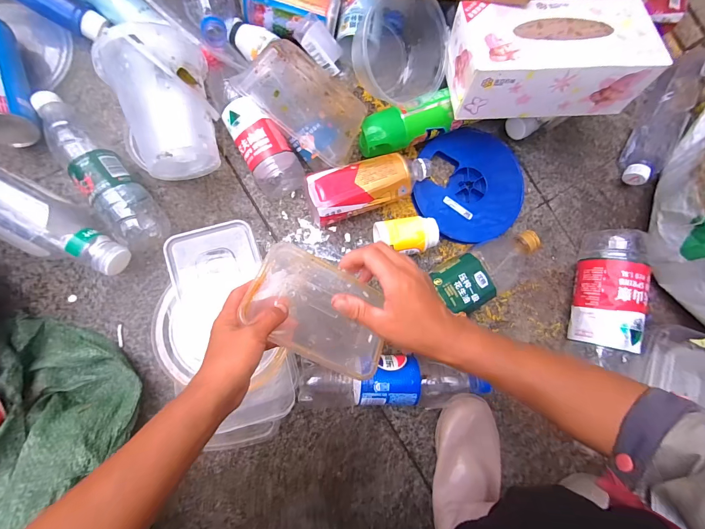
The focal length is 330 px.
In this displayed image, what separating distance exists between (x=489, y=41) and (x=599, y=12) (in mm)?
153

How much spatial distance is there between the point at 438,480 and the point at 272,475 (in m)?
0.22

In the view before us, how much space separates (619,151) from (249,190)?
617mm

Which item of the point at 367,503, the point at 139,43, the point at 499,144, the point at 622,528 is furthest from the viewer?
the point at 499,144

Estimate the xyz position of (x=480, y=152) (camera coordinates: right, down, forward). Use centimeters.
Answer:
(20.3, -17.7, 51.7)

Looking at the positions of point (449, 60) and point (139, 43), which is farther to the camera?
point (449, 60)

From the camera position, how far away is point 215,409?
266mm

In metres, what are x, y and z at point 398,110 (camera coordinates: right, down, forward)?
(0.064, -0.213, 0.452)

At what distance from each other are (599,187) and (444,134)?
0.29 m

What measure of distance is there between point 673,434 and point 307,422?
383 mm

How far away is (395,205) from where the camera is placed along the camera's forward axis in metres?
0.50

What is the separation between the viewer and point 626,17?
40.1 cm

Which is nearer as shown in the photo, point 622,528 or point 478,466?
point 622,528

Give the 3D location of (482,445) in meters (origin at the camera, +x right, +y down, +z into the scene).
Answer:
(0.174, 0.243, 0.437)

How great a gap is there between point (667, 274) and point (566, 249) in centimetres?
14.8

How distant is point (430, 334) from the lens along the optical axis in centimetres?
28.8

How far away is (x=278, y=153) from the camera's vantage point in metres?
0.44

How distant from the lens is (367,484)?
1.506 feet

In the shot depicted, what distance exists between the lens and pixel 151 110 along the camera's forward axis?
38.7cm

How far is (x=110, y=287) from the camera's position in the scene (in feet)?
1.47

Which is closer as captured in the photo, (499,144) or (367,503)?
(367,503)

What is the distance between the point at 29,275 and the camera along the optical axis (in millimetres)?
438

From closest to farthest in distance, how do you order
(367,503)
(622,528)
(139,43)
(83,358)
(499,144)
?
(622,528) → (139,43) → (83,358) → (367,503) → (499,144)
